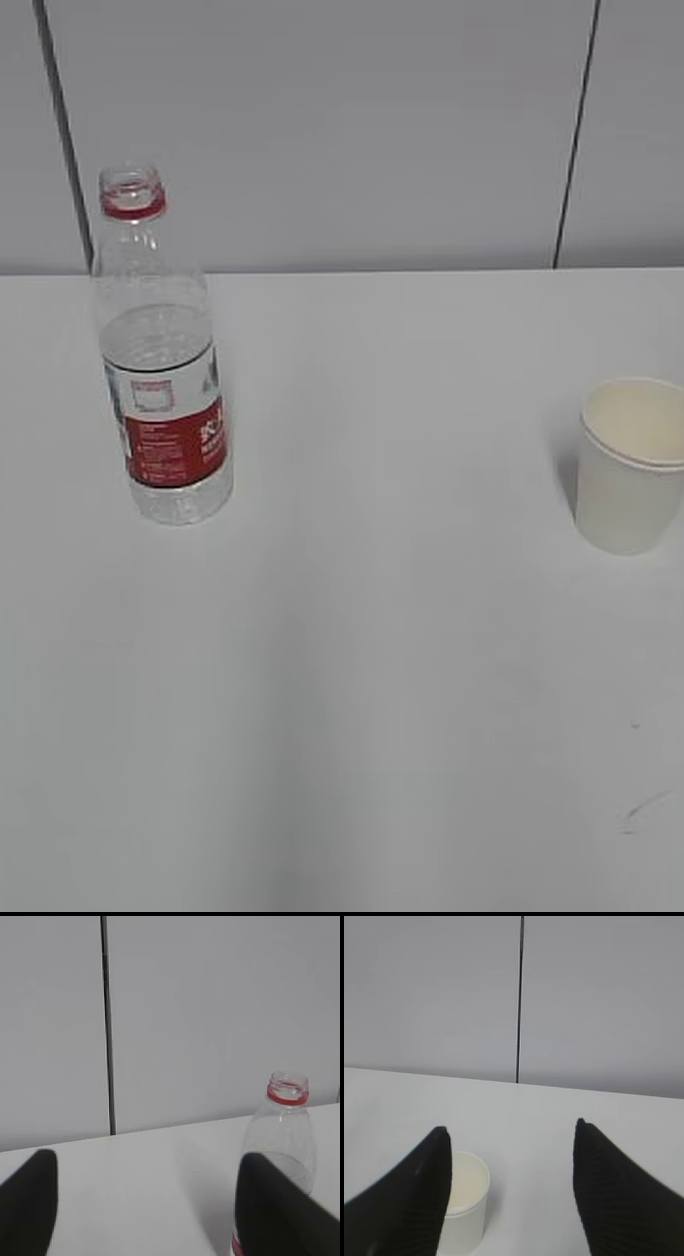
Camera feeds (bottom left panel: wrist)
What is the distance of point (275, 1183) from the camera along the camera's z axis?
0.324ft

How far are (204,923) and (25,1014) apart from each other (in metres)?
0.26

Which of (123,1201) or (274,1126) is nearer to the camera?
(274,1126)

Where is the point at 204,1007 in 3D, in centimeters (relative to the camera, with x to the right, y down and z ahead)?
(5.1, -11.3, 59.8)

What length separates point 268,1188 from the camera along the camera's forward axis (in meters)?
0.10

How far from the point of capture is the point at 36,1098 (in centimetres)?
59.2

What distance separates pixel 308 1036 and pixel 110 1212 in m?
0.41

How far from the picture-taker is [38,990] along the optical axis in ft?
1.71

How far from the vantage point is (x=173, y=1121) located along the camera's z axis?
0.68 meters

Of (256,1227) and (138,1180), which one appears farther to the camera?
(138,1180)

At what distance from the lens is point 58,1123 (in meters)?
0.62

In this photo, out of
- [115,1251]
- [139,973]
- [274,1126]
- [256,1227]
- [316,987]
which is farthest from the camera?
[316,987]

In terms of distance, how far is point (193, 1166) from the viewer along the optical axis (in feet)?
1.90

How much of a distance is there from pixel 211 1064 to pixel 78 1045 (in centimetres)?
20.7

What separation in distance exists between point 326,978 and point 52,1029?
1.345ft

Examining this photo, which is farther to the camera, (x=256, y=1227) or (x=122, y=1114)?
(x=122, y=1114)

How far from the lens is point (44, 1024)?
54.3 centimetres

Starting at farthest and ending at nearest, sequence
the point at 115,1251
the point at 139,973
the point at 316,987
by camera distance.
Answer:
the point at 316,987, the point at 139,973, the point at 115,1251

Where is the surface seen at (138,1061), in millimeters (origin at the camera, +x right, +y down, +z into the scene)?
(-45, -37, 608)

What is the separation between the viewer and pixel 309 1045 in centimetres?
68.4

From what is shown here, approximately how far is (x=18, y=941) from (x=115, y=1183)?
32.7 centimetres

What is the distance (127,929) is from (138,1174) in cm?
32.0

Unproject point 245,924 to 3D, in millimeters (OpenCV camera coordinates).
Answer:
(100, -216, 555)
